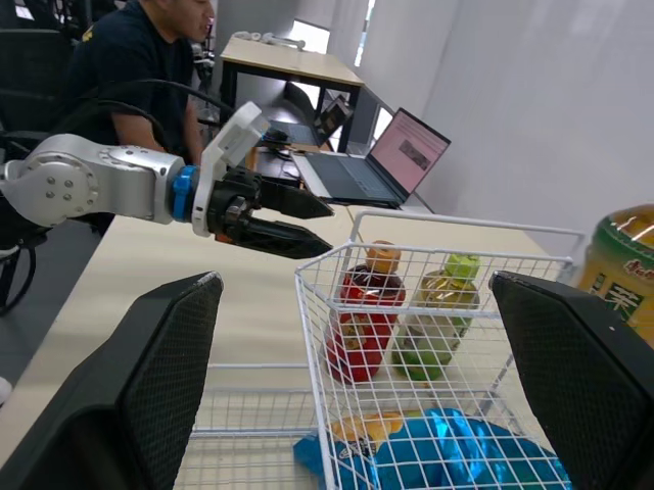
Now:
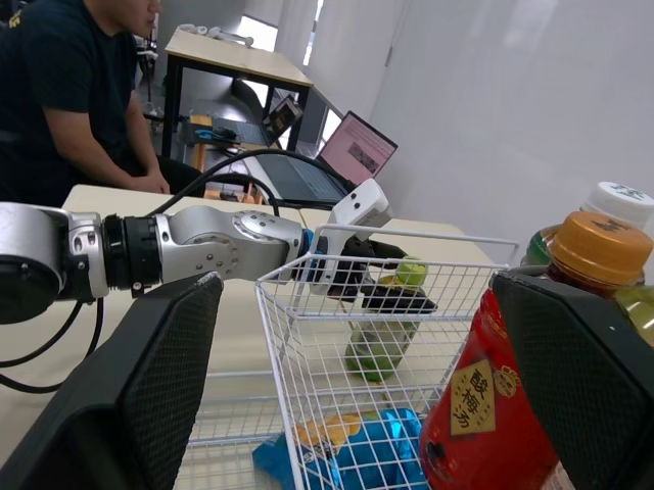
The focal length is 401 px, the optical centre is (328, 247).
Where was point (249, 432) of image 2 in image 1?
[291, 425]
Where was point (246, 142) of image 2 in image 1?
[297, 143]
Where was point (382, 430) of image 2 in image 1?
[426, 428]
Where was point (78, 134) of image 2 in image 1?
[142, 139]
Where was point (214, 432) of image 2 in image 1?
[255, 423]
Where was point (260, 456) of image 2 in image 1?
[300, 451]
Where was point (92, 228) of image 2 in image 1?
moved
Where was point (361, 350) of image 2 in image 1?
[405, 345]
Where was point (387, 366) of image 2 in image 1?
[434, 363]
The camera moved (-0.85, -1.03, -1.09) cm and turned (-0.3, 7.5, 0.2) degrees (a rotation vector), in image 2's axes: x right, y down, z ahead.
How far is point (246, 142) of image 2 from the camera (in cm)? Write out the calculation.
Same point in image 1: (297, 143)
Lens distortion: small
With the camera's turn undone = (297, 143) rotated by (0.3, -7.5, -0.2) degrees = (243, 139)
Disparity in x = 243 - 246 = -3 px, too small to triangulate
Depth ≈ 159.6 cm
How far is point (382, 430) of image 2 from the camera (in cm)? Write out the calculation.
Same point in image 1: (426, 428)
Lens distortion: small
With the camera's turn undone = (426, 428) rotated by (0.3, -7.5, -0.2) degrees = (372, 421)
Disparity in x = 372 - 382 = -10 px
Pixels from centre = 372 - 328 = 44 px
Depth = (focal length * move right - pixels from centre * move ahead) / disparity = (401 * (-0.85) - 44 * (-1.09)) / (-10) = (-340.85 - (-47.96)) / (-10) = -292.89 / (-10) = 29.3 cm
